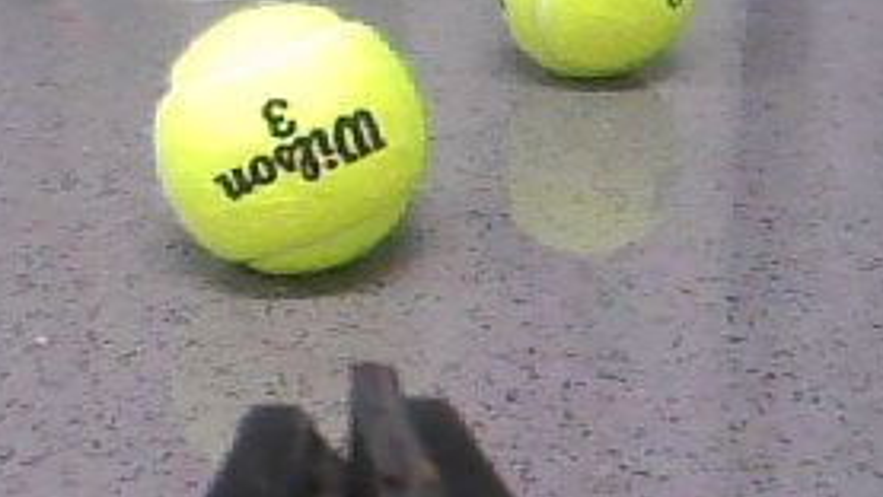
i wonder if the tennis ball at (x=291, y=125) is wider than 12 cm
no
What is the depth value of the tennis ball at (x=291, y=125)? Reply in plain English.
Depth: 36.5 cm.
